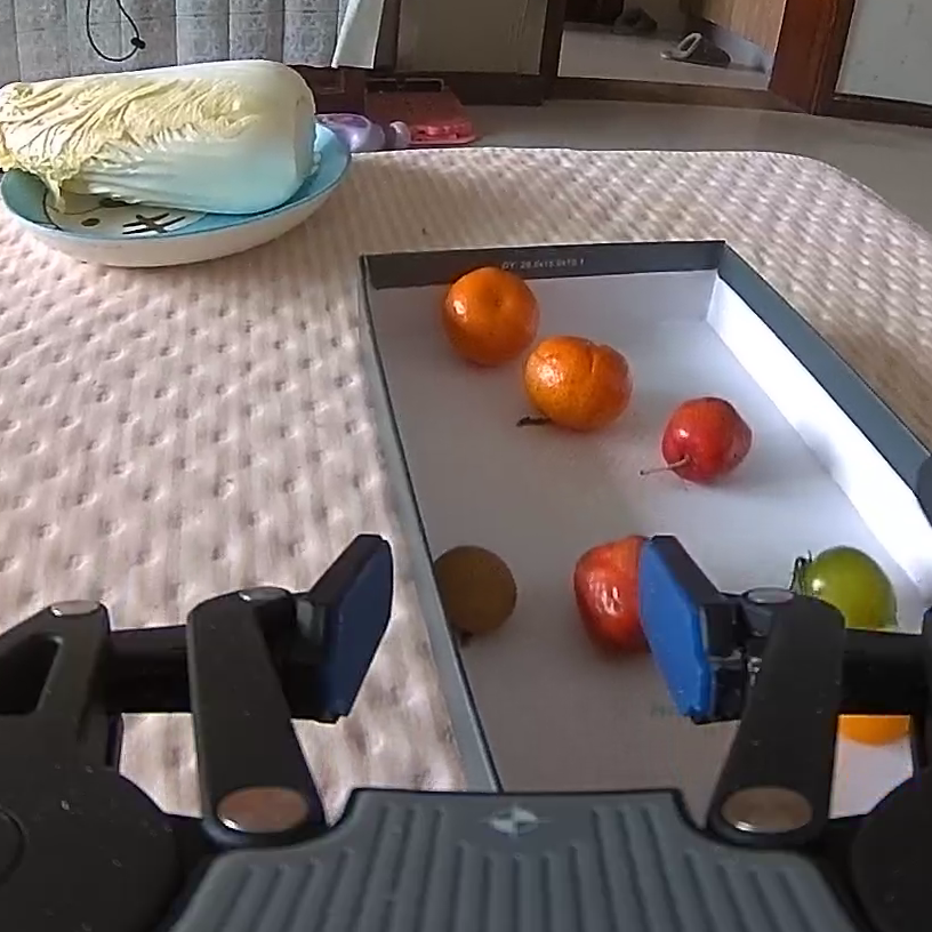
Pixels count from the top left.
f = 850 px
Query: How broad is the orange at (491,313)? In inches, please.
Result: about 1.5 inches
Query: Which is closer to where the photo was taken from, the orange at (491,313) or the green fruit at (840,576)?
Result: the green fruit
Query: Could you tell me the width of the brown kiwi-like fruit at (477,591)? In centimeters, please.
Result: about 2.2 centimeters
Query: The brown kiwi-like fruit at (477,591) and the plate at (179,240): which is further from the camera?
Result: the plate
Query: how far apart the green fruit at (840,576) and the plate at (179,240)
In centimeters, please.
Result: about 31.2 centimeters
